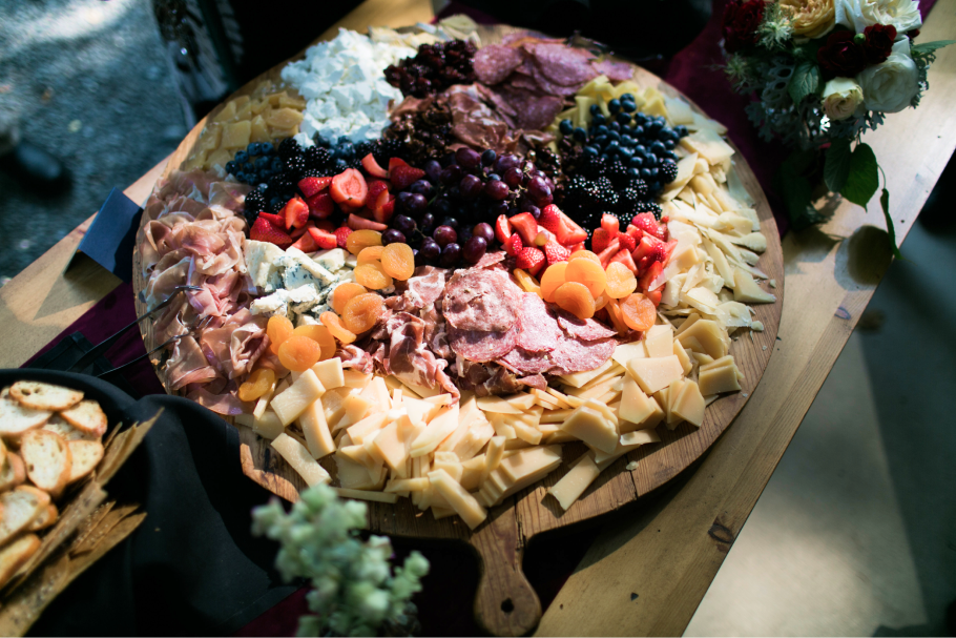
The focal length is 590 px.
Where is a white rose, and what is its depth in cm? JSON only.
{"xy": [890, 81], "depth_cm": 67.2}
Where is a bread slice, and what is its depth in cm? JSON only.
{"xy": [44, 395], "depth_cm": 52.3}
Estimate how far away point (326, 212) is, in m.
0.69
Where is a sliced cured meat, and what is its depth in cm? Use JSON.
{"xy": [481, 301], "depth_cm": 60.9}
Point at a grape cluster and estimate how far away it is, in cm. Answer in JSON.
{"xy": [464, 204], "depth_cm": 69.3}
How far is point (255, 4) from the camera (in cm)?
86.4
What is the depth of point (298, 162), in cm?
71.5
